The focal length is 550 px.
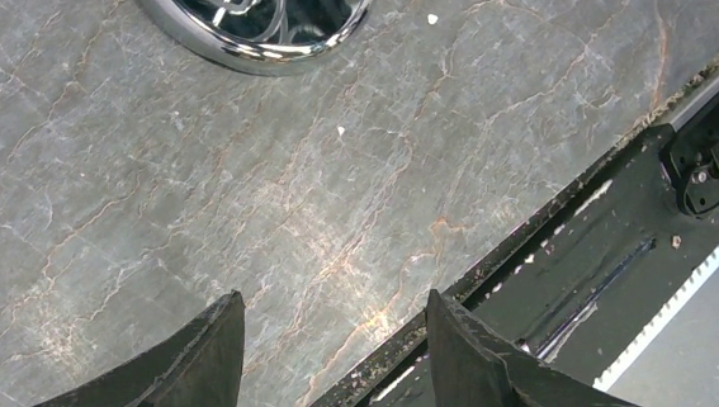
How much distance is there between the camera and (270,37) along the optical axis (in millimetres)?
300

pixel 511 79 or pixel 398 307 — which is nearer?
pixel 398 307

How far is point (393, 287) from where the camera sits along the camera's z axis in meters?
0.345

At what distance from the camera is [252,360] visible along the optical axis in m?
0.308

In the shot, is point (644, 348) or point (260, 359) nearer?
point (260, 359)

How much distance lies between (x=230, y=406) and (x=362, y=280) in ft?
0.712

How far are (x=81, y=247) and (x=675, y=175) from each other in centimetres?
42.4

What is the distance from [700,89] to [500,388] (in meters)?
0.470

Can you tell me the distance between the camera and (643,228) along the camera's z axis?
0.428 metres

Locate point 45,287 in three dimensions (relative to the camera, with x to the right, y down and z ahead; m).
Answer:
(-0.158, 0.042, 0.268)

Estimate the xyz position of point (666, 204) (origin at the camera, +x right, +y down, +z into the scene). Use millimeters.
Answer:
(241, 1, 438)

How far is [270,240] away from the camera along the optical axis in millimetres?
314

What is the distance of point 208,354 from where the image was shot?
102 mm

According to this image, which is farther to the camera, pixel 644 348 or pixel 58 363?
pixel 644 348

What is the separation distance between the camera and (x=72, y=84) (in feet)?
0.908

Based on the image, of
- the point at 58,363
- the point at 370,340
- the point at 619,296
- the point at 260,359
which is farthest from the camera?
the point at 619,296

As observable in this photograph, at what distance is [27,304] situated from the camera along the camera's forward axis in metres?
0.264

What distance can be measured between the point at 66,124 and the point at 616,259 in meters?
0.379

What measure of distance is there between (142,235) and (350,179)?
0.405ft

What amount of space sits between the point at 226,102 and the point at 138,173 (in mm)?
62

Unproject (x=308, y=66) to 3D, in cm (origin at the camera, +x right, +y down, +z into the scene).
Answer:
(-2.9, -7.8, 32.1)

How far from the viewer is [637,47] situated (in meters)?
0.434

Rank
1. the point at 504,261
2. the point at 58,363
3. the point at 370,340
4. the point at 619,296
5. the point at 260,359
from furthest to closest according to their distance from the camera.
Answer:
the point at 619,296
the point at 504,261
the point at 370,340
the point at 260,359
the point at 58,363
